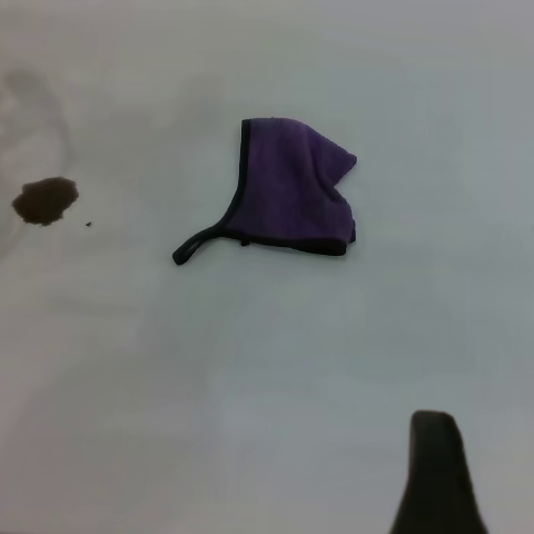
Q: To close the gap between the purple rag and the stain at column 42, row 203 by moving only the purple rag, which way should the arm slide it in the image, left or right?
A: left
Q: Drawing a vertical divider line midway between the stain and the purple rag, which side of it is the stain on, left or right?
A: left
